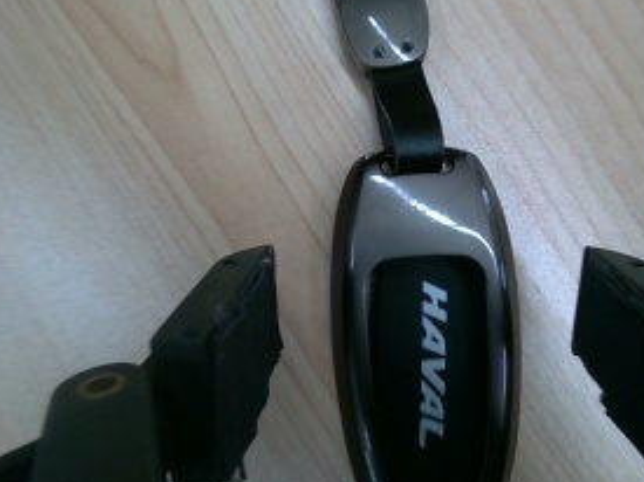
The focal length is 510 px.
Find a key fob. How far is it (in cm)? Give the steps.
Pixel: (427, 352)
Opposite edges: (333, 340), (516, 340)
Size in the image = 516 - 333 = 183 px
Real size ≈ 3.9 cm
Distance = focal length * real size / size in the image = 510 * 3.9 / 183 = 10.9 cm
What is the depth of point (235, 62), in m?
0.127
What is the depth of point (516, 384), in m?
0.107
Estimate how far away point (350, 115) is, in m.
0.127
